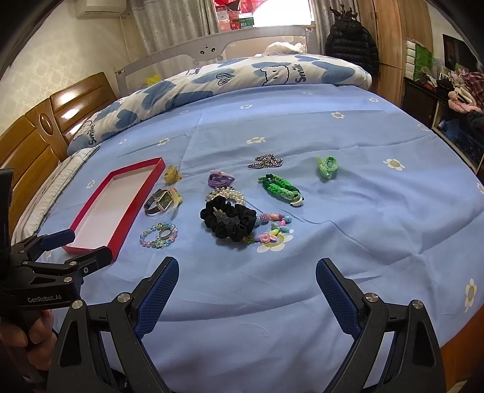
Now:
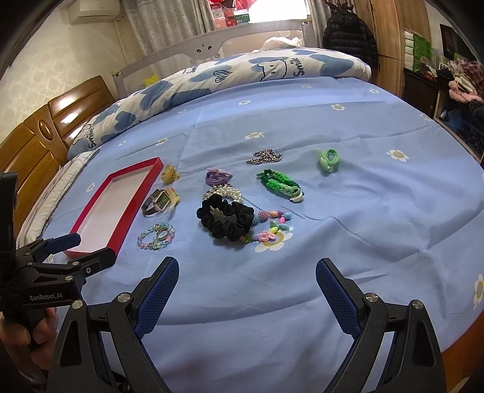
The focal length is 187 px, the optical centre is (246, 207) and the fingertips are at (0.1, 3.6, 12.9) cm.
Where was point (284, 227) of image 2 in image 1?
[285, 229]
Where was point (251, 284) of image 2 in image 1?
[252, 283]
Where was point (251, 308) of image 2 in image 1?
[252, 305]
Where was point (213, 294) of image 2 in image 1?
[214, 291]
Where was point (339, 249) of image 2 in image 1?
[336, 251]
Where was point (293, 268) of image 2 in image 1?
[291, 268]
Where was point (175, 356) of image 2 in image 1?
[174, 353]
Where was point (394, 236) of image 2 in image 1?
[388, 240]
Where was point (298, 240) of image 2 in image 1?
[298, 242]
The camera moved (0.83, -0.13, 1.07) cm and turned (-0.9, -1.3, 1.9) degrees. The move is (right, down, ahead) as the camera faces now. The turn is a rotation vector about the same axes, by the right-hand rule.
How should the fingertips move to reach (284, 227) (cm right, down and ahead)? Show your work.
Same point in image 1: (285, 229)
Lens distortion: small
Corrected for the turn = (285, 229) rotated by (0.9, 1.3, -1.9) degrees = (290, 225)
Parallax in x = 290 − 284 = 6 px, too small to triangulate
Depth ≈ 22.6 cm
Right of the camera = (x − centre x) × depth / focal length = (284 − 246) × 22.6 / 187 = 4.6 cm
Down from the camera = (y − centre y) × depth / focal length = (227 − 207) × 22.6 / 187 = 2.4 cm
From the fingertips = (right, down, depth) − fingertips = (4.6, 2.4, 22.6) − (0.1, 3.6, 12.9) = (4.5, -1.2, 9.7) cm
Would the fingertips close on that exact spot? no
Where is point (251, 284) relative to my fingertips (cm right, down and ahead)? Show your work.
Same point in image 1: (252, 283)
Lens distortion: small
Corrected for the turn = (252, 283) rotated by (0.9, 1.3, -1.9) degrees = (259, 279)
Parallax in x = 259 − 251 = 8 px, too small to triangulate
Depth ≈ 18.2 cm
Right of the camera ≈ 0.5 cm
Down from the camera ≈ 8.0 cm
From the fingertips = (right, down, depth) − fingertips = (0.5, 8.0, 18.2) − (0.1, 3.6, 12.9) = (0.4, 4.4, 5.3) cm
Would the fingertips close on that exact spot? no
